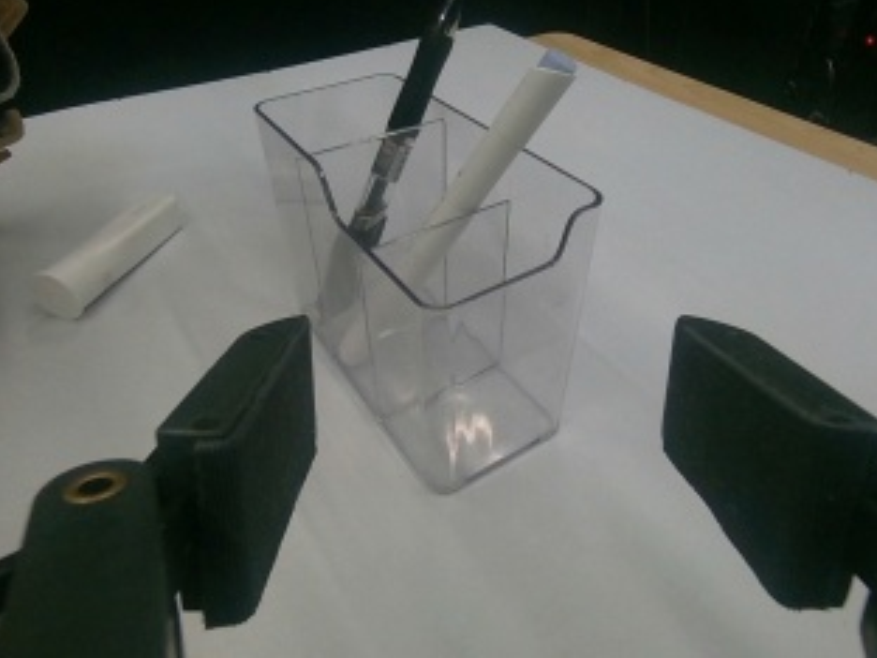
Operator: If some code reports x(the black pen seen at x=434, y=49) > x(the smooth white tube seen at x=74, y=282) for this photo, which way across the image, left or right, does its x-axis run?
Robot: Right.
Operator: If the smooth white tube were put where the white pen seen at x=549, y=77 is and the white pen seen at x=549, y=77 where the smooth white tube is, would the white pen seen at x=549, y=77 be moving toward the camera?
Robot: No.
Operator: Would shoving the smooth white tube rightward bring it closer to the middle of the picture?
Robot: Yes.
